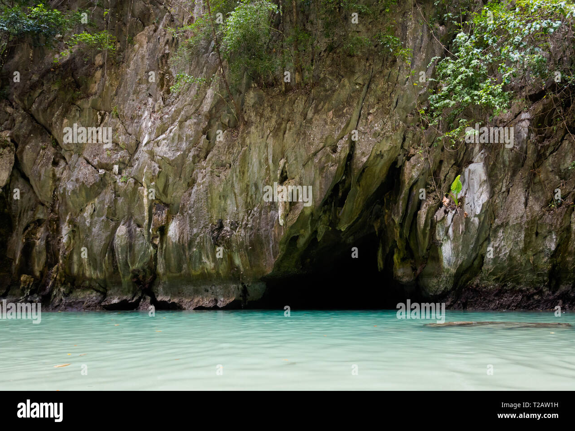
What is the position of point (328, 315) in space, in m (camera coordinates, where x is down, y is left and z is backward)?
(2.26, -0.93, -9.85)

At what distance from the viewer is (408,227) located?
11.8 meters

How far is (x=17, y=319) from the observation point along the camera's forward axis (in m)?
9.25

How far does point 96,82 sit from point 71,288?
664cm

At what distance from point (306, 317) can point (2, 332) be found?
5.54 m

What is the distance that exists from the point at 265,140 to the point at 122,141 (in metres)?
4.70

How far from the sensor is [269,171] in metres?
12.0

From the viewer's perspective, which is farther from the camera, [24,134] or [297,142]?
[24,134]

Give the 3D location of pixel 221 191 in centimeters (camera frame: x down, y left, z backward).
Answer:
(-67, 186, -1233)

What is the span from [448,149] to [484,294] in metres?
3.84

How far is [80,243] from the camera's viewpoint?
13277 millimetres

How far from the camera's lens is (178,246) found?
12486 mm

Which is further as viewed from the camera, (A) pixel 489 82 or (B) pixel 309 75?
(B) pixel 309 75

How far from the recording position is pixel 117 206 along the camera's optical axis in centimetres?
1313

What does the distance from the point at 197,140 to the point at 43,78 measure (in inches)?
249

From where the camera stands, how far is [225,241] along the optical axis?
485 inches

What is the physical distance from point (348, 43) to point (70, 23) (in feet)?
30.1

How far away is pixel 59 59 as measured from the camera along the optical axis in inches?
570

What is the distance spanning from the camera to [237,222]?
1225 cm

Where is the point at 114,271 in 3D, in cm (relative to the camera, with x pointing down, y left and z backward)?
(168, 520, -1312)
